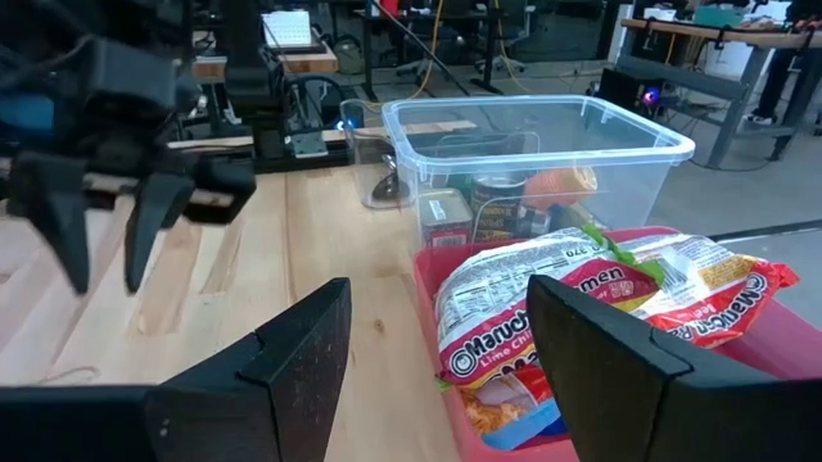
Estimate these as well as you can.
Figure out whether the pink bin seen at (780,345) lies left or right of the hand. right
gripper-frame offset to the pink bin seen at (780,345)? 25.1 cm to the right, 12.4 cm down and 15.1 cm forward
